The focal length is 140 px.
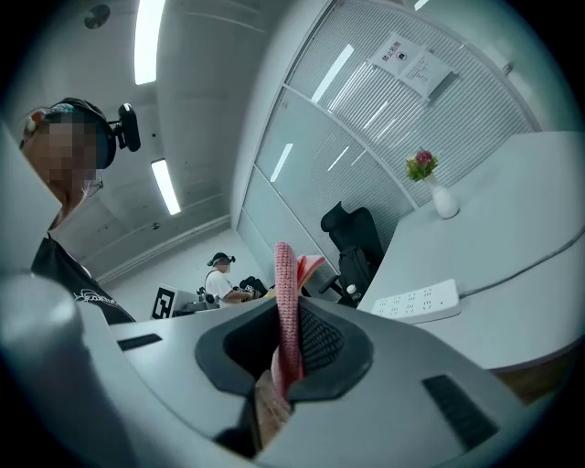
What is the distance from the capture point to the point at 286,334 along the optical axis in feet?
0.275

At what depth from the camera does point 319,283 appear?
83.93 inches

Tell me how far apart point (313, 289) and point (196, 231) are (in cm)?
349.3

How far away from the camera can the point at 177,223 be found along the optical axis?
10.766 ft

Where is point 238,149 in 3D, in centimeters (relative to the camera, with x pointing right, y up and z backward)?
(-96.6, 150.4, -225.2)

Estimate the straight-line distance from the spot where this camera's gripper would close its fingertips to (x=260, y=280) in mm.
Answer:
4172

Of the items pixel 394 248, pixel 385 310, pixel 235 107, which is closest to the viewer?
pixel 385 310

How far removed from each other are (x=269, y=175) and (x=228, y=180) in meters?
1.678

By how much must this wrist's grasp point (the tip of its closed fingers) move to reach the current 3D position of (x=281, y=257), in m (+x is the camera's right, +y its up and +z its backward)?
(0.001, 0.033, 0.006)

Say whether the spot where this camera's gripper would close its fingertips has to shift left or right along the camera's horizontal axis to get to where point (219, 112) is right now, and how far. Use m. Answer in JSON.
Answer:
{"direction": "left", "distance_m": 1.302}

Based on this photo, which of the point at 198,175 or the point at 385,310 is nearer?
the point at 385,310

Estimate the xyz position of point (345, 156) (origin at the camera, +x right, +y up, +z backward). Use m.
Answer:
(0.500, 0.658, -1.095)

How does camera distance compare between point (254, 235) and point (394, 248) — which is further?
point (254, 235)

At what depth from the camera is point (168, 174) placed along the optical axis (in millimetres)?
1645

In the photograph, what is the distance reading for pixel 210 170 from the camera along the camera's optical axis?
288.3 centimetres

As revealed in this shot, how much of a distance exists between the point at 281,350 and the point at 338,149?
1398mm

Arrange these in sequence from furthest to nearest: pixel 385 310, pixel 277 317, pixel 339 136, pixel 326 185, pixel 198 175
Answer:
pixel 198 175 → pixel 326 185 → pixel 339 136 → pixel 385 310 → pixel 277 317

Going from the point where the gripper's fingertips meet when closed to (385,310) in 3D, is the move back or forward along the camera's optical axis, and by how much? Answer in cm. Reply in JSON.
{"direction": "forward", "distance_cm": 19.6}

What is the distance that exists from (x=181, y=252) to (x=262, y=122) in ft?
13.256

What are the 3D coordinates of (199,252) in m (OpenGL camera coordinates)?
(-2.705, -0.677, -3.655)

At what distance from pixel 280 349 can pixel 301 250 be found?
2092 mm

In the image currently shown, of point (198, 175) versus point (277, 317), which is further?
point (198, 175)

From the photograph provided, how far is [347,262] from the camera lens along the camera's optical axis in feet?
3.789

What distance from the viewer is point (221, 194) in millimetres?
3641

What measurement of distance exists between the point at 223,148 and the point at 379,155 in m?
3.068

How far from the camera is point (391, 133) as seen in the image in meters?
0.751

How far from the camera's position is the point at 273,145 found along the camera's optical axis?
1.663 meters
